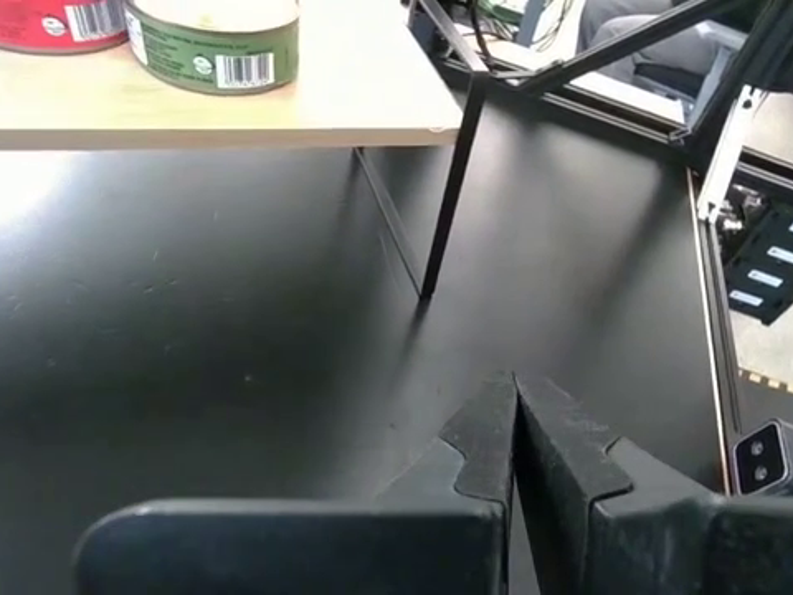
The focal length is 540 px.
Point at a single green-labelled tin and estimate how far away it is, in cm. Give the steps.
Position in the image: (213, 38)
Edges: (131, 47), (298, 47)
Span in the image = 298 - 131 = 167 px
Actual span ~ 7.9 cm
Depth = focal length * actual span / span in the image = 540 * 7.9 / 167 = 25.5 cm
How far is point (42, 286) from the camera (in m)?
0.339
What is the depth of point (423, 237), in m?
0.456
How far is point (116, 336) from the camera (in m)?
0.329
